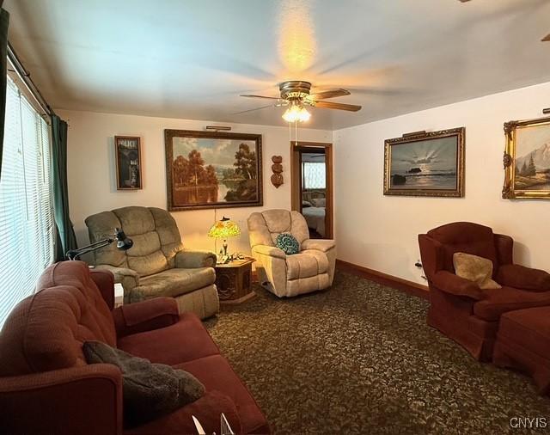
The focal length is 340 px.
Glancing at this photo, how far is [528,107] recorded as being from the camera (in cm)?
326

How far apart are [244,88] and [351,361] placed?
250 cm

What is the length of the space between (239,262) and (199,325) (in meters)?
1.83

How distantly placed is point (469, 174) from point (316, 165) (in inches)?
214

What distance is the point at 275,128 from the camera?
526cm

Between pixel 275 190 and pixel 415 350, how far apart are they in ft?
10.3

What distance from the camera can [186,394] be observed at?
1.28 metres

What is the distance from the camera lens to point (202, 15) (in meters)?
1.76

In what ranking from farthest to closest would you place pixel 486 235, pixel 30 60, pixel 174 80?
pixel 486 235
pixel 174 80
pixel 30 60

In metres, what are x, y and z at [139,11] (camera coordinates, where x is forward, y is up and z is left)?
(1.72, 1.03, 0.68)

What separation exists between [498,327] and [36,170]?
150 inches

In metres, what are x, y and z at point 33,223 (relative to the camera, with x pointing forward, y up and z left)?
(2.46, -0.04, 1.74)

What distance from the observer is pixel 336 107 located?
3107 mm

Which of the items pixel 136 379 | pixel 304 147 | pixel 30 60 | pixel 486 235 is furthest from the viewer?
pixel 304 147

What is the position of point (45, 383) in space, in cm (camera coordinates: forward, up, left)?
(103, -50, 69)

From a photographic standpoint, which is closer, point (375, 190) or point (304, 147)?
point (375, 190)

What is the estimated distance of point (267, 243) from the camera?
15.0 ft

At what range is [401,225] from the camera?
4676 millimetres

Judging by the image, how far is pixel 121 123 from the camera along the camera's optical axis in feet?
13.8

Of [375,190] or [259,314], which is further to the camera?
[375,190]

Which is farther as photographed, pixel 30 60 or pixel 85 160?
pixel 85 160

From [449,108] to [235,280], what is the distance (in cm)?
321

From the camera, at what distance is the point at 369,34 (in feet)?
6.60
